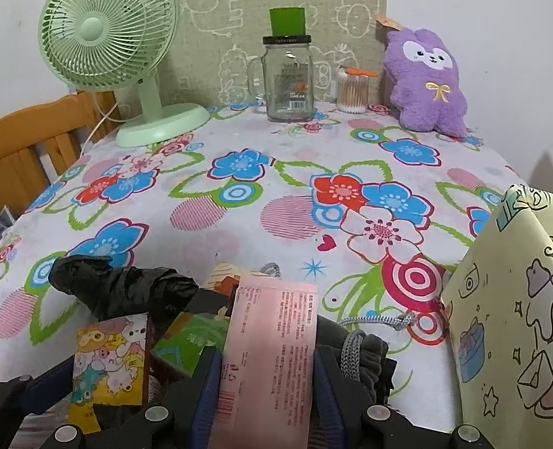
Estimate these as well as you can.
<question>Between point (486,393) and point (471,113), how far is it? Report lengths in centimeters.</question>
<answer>63.8 cm</answer>
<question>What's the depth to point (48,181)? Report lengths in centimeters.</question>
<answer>69.3 cm</answer>
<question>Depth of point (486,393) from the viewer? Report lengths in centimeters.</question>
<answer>9.5 cm</answer>
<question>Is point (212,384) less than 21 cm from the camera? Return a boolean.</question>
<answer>True</answer>
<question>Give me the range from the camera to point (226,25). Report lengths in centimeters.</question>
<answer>48.8 cm</answer>
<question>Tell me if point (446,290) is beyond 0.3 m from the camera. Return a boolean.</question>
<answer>False</answer>
